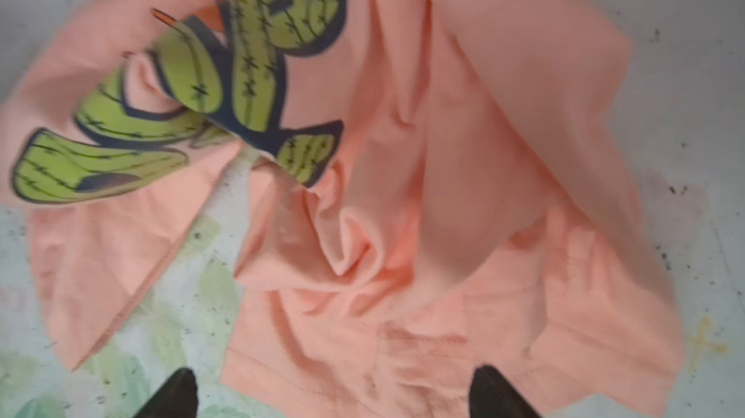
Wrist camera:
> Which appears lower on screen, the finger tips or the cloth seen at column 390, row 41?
The finger tips are lower in the photo.
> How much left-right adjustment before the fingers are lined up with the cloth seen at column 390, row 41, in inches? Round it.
That's 1 inch to the right.
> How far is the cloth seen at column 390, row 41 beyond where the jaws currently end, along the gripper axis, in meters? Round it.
0.11 meters along the approach axis.
